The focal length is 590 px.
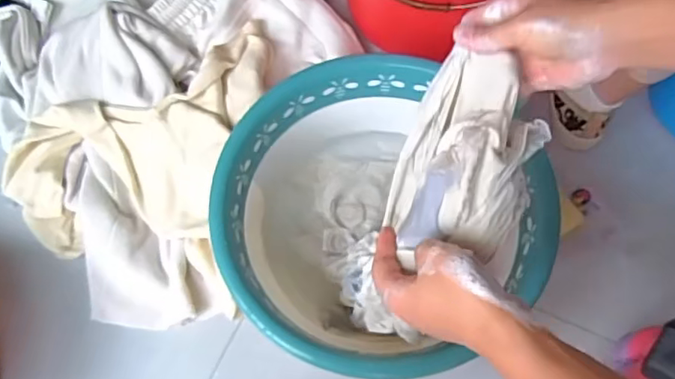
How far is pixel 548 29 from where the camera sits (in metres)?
0.392

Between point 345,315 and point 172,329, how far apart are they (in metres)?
0.214

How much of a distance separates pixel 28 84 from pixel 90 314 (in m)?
0.336

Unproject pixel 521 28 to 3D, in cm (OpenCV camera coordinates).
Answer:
(12.5, -11.0, 40.0)

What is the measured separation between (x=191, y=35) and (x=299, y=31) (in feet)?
0.497

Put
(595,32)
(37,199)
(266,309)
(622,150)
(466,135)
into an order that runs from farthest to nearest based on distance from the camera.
(622,150), (37,199), (266,309), (466,135), (595,32)

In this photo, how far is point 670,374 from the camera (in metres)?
0.286

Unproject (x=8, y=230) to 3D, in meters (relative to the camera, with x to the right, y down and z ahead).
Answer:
(-0.505, 0.063, 0.904)

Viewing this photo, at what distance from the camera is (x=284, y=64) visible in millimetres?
834

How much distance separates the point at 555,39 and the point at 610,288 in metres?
0.446

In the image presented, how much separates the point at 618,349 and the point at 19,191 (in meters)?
0.763

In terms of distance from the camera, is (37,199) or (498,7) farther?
(37,199)

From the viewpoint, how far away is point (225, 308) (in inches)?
28.44

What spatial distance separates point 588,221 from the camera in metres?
0.774

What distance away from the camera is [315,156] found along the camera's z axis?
790mm

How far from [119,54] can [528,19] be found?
566mm

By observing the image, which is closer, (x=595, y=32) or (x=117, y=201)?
(x=595, y=32)

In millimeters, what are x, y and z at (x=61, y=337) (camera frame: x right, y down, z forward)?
(-332, 178, 706)

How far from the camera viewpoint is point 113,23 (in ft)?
2.537

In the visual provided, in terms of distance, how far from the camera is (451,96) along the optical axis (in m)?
0.476

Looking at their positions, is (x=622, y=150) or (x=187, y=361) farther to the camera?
(x=622, y=150)

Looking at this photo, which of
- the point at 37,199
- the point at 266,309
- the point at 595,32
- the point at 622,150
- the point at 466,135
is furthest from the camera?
the point at 622,150

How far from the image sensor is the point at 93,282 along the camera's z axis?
723 mm
